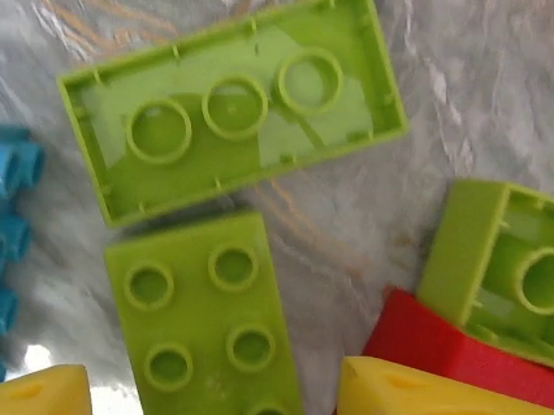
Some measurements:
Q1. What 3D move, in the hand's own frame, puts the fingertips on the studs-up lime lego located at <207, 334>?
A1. Approximately 0.1 centimetres to the left, 0.6 centimetres up and 0.7 centimetres forward.

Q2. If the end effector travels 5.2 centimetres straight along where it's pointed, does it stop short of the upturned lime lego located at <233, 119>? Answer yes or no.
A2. No

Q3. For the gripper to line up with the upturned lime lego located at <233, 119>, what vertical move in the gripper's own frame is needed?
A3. Moving 4.1 centimetres up aligns it.

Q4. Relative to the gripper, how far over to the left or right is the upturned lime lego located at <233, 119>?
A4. It comes to 0.4 centimetres to the right.

